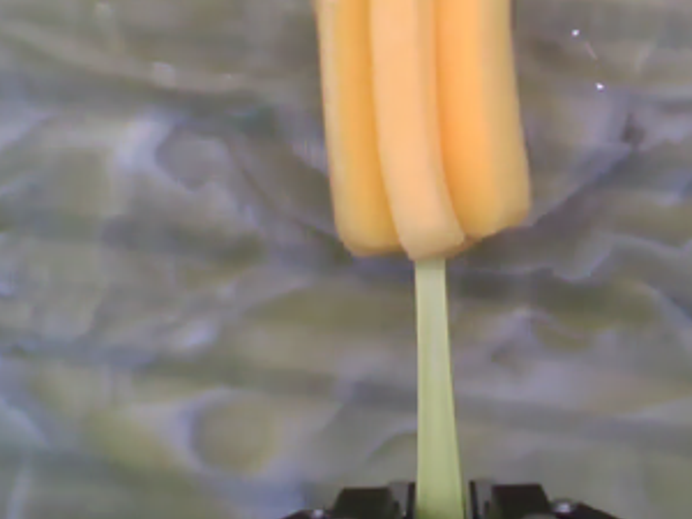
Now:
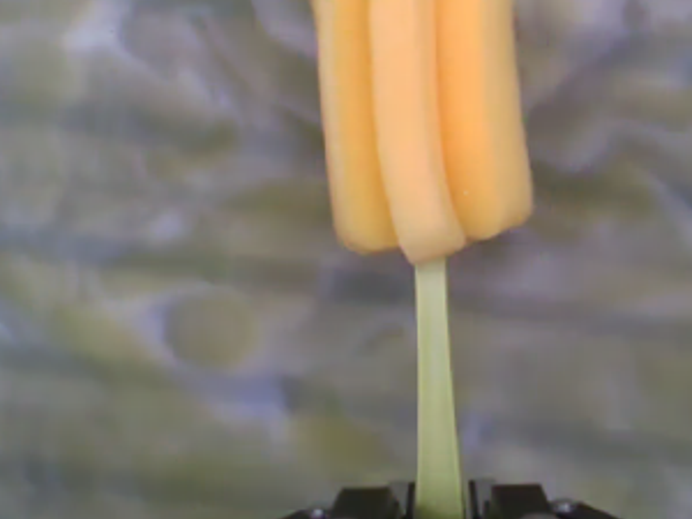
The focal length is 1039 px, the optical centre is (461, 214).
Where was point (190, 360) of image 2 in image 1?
[213, 462]
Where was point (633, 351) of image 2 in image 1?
[638, 456]
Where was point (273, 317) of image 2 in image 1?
[293, 420]
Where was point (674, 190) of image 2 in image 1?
[674, 301]
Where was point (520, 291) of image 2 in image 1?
[528, 397]
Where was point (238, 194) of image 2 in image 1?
[262, 304]
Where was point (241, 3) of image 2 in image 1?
[268, 128]
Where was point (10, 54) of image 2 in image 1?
[55, 174]
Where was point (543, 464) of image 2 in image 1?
out of view
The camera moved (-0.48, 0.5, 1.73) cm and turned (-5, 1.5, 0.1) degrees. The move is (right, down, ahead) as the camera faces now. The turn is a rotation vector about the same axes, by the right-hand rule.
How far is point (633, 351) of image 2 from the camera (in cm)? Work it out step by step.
Same point in image 1: (638, 456)
Lens distortion: small
Without the rotation = (638, 456) rotated by (5, -1.5, -0.1) degrees = (608, 361)
Shift in x = 608 - 633 = -25 px
Pixels from centre = 608 - 461 = 147 px
Depth = (focal length * move right - pixels from centre * move ahead) / shift = (1039 * (-0.48) - 147 * 1.73) / (-25) = (-498.72 - 254.31) / (-25) = -753.03 / (-25) = 30.1 cm
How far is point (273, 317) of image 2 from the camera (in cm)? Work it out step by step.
Same point in image 1: (293, 420)
Lens distortion: small
Without the rotation = (293, 420) rotated by (5, -1.5, -0.1) degrees = (268, 328)
Shift in y = 328 - 317 = 11 px
Pixels from centre = 328 - 214 = 114 px
Depth = (focal length * move down - pixels from centre * move ahead) / shift = (1039 * 0.5 - 114 * 1.73) / 11 = (519.5 - 197.22) / 11 = 322.28 / 11 = 29.3 cm
